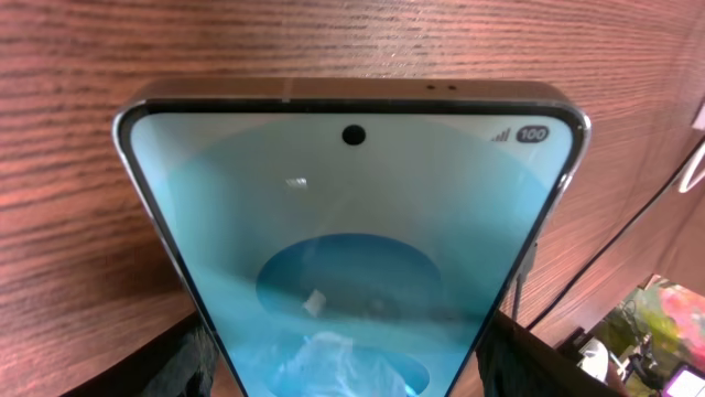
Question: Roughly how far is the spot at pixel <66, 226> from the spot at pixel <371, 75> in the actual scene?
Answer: I get 8.4 cm.

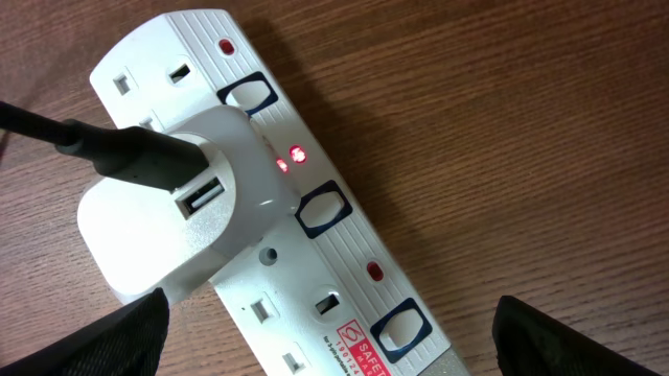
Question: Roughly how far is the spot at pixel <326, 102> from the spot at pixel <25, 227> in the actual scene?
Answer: I get 16.4 cm.

